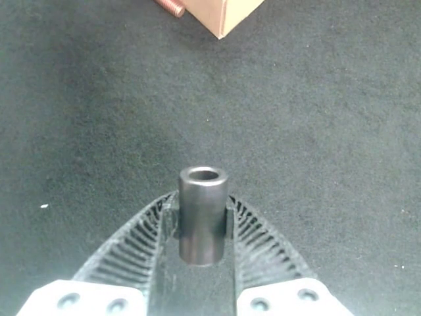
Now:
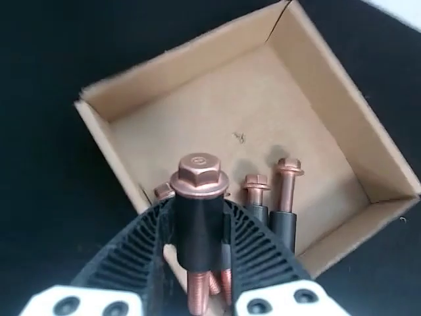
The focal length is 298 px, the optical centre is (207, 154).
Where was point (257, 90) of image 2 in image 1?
out of view
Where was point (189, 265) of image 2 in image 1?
moved
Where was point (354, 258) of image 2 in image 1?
out of view
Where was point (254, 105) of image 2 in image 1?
out of view
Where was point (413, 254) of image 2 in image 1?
out of view
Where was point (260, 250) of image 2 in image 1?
on the gripper
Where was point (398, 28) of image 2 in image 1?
out of view
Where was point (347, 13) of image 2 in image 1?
out of view
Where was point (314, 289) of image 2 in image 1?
on the gripper
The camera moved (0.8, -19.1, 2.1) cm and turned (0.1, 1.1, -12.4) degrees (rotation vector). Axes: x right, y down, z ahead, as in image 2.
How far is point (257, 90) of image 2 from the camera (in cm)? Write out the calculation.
In image 1: out of view, so can't triangulate
Estimated depth ≈ 24.4 cm
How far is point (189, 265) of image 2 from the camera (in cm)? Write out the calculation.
In image 1: it moved, so can't triangulate
Estimated depth ≈ 12.5 cm
